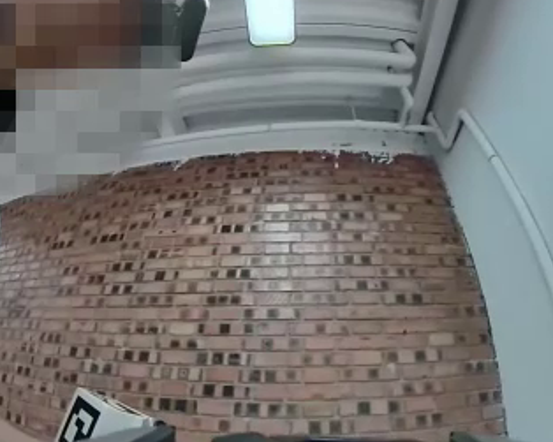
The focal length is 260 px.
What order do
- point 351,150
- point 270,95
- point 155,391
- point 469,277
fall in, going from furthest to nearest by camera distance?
point 270,95, point 351,150, point 469,277, point 155,391

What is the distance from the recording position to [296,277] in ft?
3.52

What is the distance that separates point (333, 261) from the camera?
1.10 m

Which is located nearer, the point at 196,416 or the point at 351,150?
the point at 196,416

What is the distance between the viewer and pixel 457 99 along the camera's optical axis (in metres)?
1.23

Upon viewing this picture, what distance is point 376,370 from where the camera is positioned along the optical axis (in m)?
0.80

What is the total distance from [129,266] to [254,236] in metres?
0.62

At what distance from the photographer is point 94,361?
3.075 feet

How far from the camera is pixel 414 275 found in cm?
102.2

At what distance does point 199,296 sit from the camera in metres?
1.07

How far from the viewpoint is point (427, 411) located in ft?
2.21

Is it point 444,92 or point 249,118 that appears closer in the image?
point 444,92

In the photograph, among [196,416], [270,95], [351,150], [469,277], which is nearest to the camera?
[196,416]

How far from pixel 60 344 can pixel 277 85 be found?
1.71 meters

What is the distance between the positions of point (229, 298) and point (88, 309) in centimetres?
71.4

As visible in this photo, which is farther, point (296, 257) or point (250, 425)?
point (296, 257)

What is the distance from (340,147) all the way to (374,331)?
3.646ft

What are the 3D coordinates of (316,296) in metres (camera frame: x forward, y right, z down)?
(1.008, 0.154, 0.291)

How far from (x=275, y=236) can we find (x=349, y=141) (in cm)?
82.6

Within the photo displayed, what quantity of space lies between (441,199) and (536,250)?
673 millimetres

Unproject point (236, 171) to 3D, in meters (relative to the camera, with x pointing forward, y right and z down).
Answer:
(1.541, -0.219, -0.276)

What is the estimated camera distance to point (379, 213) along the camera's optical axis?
4.099ft

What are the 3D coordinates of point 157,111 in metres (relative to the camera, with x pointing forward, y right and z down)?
(1.711, -0.753, -0.721)
